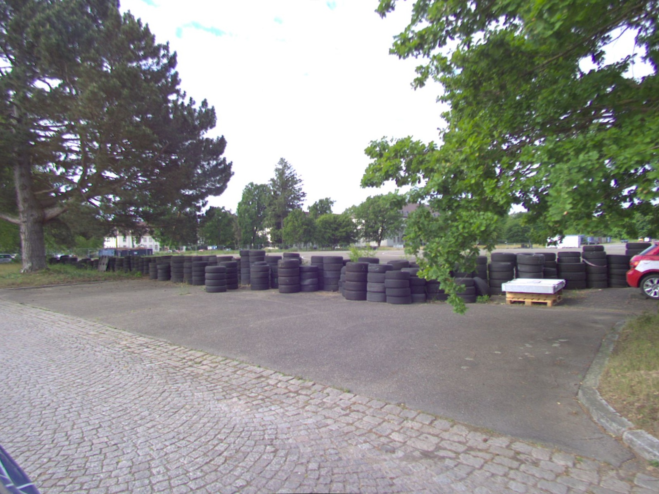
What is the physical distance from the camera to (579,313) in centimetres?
896

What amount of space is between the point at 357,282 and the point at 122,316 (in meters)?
5.89

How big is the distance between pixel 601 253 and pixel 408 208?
1068 centimetres

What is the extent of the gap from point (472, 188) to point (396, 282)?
5.76 metres

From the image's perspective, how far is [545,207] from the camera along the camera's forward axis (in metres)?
6.20

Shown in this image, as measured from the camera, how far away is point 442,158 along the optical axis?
18.5 feet

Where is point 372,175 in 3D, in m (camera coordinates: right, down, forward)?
(0.65, -1.06, 6.33)

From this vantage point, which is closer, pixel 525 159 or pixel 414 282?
pixel 525 159

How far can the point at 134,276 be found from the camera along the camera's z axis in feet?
74.0

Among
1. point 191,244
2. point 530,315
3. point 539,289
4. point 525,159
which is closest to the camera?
point 525,159

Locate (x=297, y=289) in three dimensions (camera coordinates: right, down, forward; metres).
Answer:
(-1.01, 1.29, 12.77)

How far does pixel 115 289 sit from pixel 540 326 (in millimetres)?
16271

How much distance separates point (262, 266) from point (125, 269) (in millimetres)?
16243

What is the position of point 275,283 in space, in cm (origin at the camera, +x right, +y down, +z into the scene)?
(-184, 119, 1395)

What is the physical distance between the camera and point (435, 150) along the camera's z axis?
5.68m

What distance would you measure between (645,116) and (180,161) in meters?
18.7

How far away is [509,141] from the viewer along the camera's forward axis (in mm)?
4580

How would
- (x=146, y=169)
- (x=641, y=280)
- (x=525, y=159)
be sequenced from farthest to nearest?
(x=146, y=169) > (x=641, y=280) > (x=525, y=159)

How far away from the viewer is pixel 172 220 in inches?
1077

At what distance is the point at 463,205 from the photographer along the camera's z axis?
181 inches

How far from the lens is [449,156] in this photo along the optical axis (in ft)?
16.1

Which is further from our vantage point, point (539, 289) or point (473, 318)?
point (539, 289)

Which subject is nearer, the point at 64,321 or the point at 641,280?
the point at 64,321
